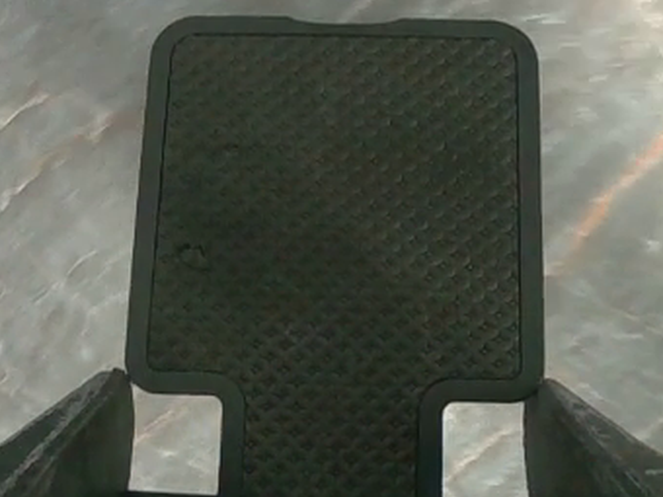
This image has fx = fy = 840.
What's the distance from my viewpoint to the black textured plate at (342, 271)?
About 14.4 centimeters
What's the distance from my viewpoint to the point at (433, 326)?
About 14.1 centimeters
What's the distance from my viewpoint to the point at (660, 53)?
About 28.4 centimeters
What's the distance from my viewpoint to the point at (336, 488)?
About 13.2 centimeters
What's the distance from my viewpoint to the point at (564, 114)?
About 28.9 centimeters
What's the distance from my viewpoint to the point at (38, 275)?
About 30.0 centimeters
